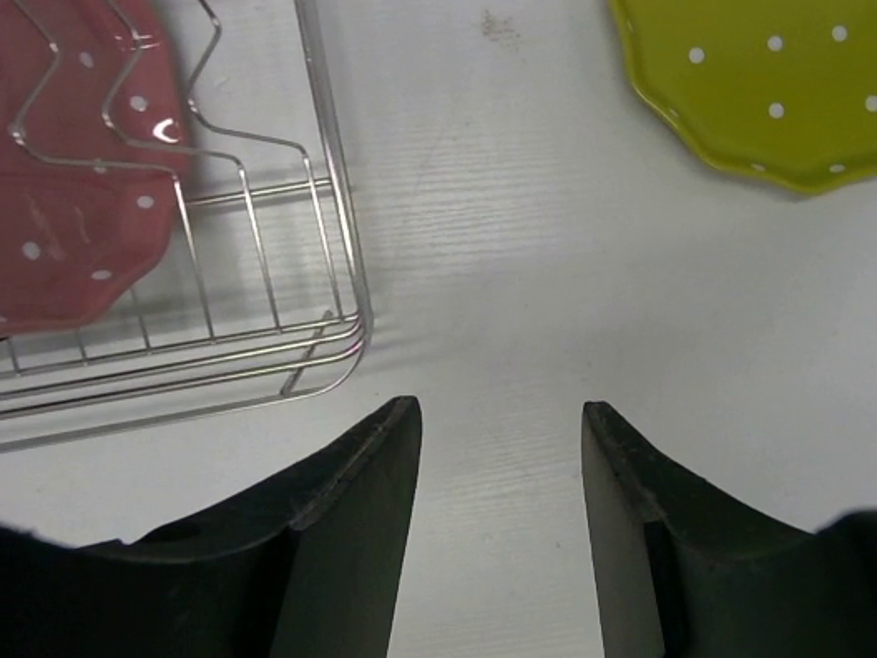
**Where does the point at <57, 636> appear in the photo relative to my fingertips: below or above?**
Below.

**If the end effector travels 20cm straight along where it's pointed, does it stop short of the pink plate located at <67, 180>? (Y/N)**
N.

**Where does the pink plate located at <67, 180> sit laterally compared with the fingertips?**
17.3cm left.

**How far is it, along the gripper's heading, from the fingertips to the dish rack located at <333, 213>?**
Approximately 16.7cm.

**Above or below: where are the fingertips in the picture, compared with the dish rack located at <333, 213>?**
Below.

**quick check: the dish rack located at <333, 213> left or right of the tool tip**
Left.

